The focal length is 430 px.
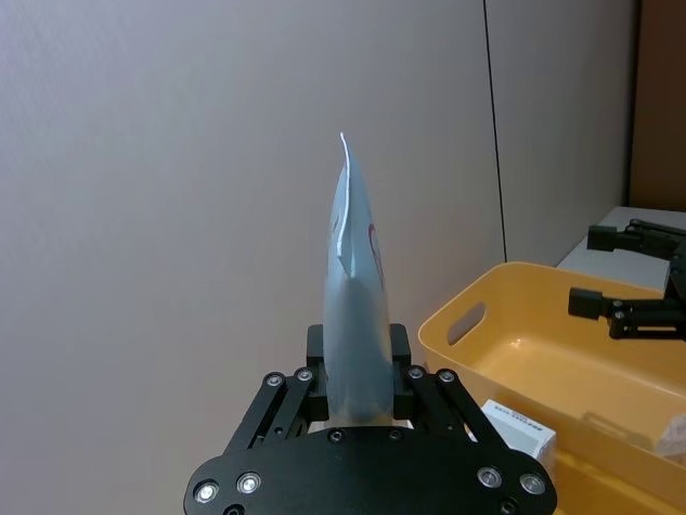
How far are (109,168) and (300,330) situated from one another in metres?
0.206

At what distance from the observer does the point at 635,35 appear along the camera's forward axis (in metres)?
0.761

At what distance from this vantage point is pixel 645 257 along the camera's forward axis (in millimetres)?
700

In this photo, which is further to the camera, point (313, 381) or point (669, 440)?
point (669, 440)

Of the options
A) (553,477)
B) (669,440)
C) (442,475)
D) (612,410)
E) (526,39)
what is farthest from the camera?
(526,39)

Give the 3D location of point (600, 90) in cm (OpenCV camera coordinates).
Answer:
(43.6, -28.2, 71.6)

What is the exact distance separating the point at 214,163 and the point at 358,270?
215mm

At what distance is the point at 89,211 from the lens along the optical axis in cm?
26.4

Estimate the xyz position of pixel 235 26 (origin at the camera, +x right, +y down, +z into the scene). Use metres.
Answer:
(-0.076, -0.163, 0.300)

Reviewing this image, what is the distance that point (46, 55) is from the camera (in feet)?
0.773

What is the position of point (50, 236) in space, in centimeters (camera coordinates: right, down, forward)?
(-17.5, -1.2, 25.3)

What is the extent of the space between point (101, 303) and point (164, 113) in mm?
132

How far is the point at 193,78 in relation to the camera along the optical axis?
28.9 cm

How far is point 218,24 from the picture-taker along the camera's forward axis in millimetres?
292

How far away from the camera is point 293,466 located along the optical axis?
124 millimetres

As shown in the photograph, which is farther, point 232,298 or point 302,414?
point 232,298

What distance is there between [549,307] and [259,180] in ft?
1.346

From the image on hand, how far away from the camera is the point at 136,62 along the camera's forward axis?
264 millimetres

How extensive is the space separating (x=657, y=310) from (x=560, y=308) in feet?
0.997

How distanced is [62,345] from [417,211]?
0.344m

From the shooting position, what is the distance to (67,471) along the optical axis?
28.5 cm

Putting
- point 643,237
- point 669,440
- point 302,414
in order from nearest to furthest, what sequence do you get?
point 302,414 → point 643,237 → point 669,440

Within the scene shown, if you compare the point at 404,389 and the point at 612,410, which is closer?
the point at 404,389
